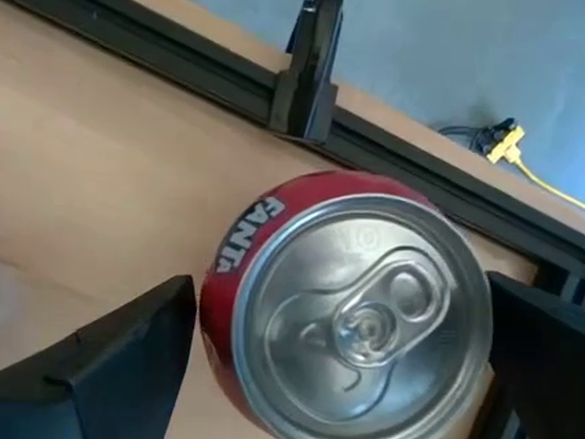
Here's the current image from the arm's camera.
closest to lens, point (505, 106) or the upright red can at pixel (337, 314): The upright red can at pixel (337, 314)
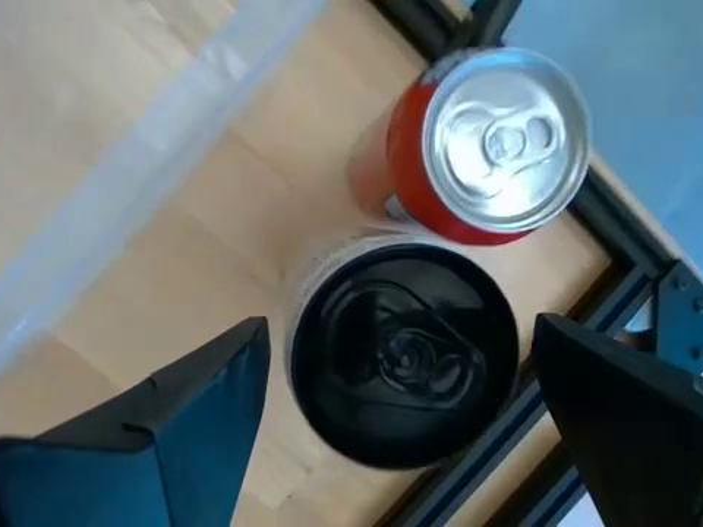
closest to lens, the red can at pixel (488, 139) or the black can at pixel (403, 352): The black can
